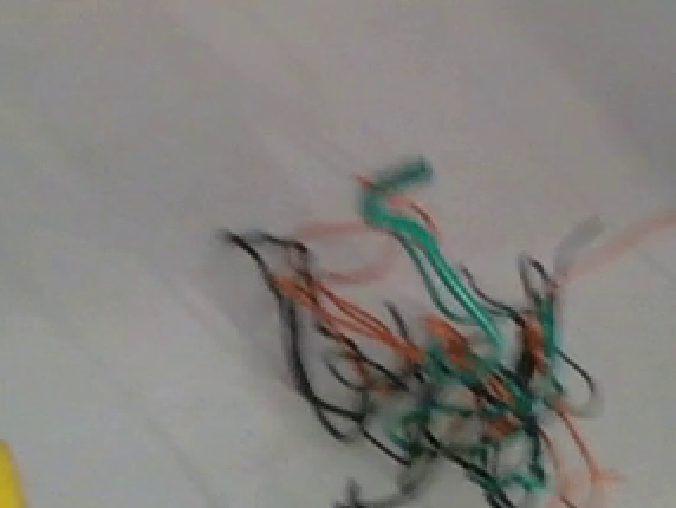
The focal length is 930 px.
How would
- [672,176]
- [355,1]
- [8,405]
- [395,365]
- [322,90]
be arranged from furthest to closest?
[672,176], [355,1], [322,90], [395,365], [8,405]

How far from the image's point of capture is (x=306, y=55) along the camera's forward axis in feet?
1.391

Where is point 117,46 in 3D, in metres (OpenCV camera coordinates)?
(-0.092, -0.087, 0.388)

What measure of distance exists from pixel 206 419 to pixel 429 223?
13.1cm

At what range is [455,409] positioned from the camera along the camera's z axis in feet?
1.211

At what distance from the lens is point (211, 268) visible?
0.370 m

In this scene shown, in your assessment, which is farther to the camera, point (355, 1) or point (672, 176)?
point (672, 176)

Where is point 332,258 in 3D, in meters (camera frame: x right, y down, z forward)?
(-0.002, 0.001, 0.391)

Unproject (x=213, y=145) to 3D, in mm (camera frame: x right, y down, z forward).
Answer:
(-51, -46, 389)

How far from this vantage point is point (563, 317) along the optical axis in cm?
42.5

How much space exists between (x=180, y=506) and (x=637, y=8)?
37.8cm

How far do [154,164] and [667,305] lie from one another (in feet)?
0.831

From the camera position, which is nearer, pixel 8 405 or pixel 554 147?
pixel 8 405

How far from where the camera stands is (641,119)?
1.618 ft

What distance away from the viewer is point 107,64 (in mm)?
384

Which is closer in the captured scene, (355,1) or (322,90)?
(322,90)

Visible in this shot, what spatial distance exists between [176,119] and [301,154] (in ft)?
0.181

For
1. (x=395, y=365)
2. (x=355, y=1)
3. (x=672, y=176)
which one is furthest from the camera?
(x=672, y=176)

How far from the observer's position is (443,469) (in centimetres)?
37.6

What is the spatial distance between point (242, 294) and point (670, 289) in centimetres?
21.8

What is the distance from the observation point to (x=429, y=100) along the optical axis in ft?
1.445

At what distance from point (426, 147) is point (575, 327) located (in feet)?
0.350

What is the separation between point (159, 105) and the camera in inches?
15.21
